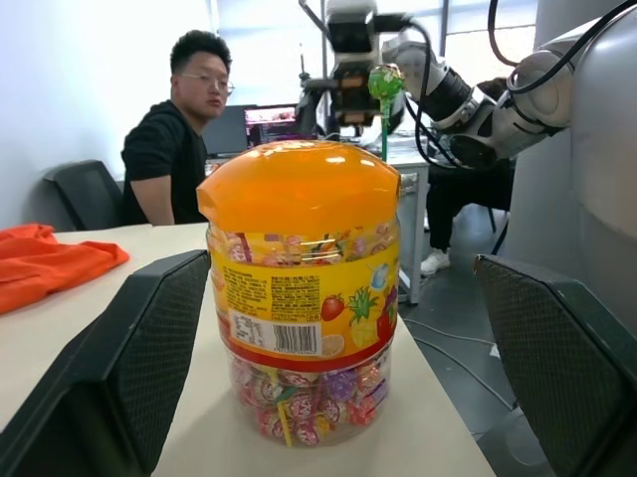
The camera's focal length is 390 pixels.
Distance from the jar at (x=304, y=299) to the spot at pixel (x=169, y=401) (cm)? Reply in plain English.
Just about 14.9 centimeters.
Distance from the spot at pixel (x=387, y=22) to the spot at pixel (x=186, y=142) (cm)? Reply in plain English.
Just about 86.3 centimeters.
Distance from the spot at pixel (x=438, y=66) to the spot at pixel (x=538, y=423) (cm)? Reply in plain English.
Just about 43.8 centimeters.
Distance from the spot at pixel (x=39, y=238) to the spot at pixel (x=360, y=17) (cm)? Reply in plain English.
Just about 65.5 centimeters.
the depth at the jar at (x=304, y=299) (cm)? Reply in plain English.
Approximately 22.2 centimeters.
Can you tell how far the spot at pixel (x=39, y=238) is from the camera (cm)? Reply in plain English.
Roughly 68.6 centimeters.
